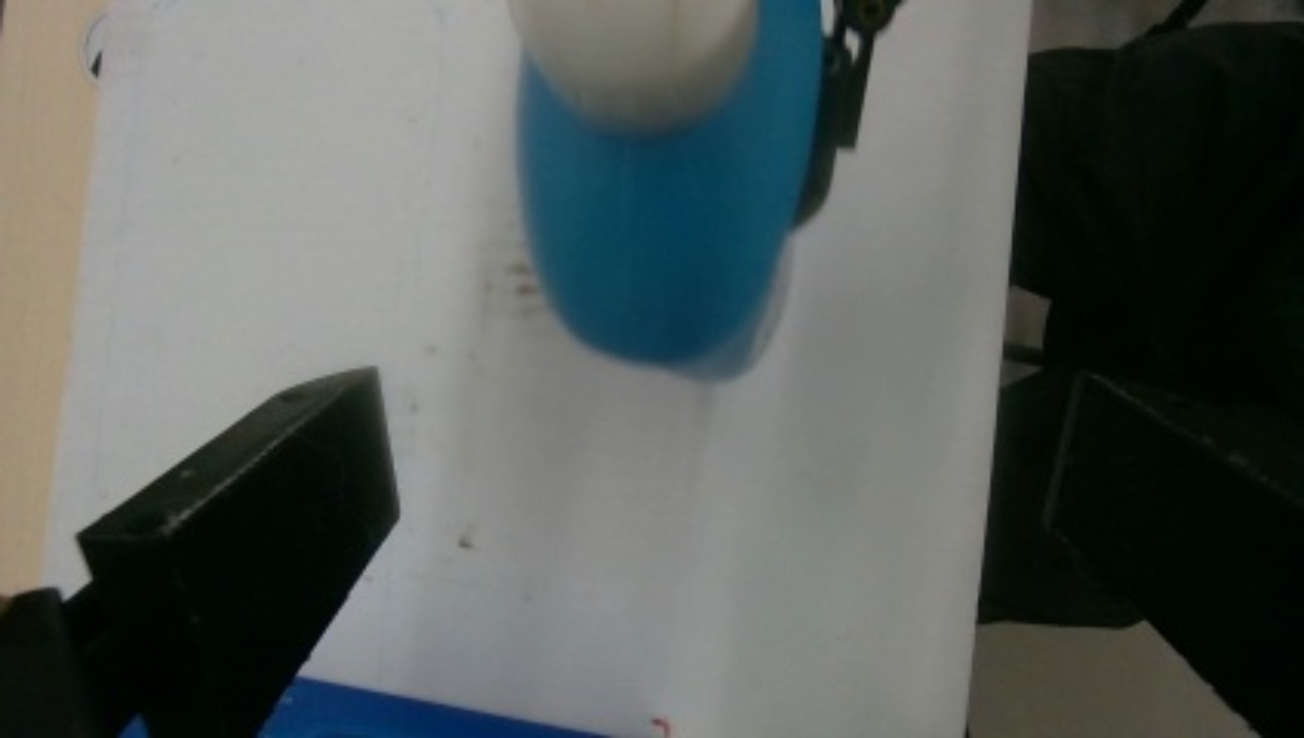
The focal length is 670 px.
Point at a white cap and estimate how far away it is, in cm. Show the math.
Pixel: (641, 59)
Opposite edges: (539, 66), (745, 66)
Apparent size = 745 - 539 = 206 px
Physical size ≈ 2.8 cm
Distance from the camera = focal length × physical size / apparent size = 670 × 2.8 / 206 = 9.1 cm
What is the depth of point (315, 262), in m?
0.36
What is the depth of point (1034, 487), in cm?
42.1
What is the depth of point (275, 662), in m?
0.07
